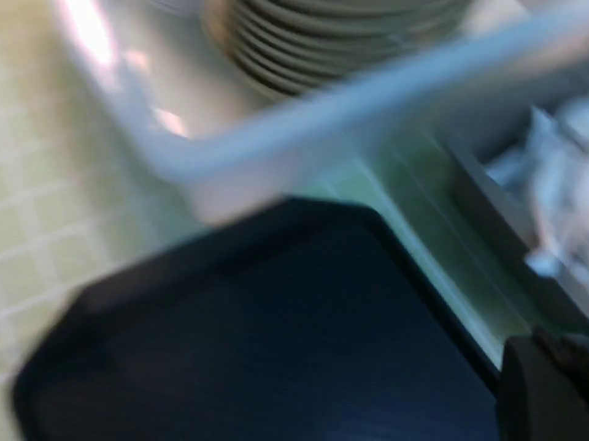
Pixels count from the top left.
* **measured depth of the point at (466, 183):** 41cm
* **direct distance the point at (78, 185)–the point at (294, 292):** 19cm
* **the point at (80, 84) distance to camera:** 51cm
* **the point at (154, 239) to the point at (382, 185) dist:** 19cm
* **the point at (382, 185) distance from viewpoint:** 47cm
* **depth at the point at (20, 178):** 46cm
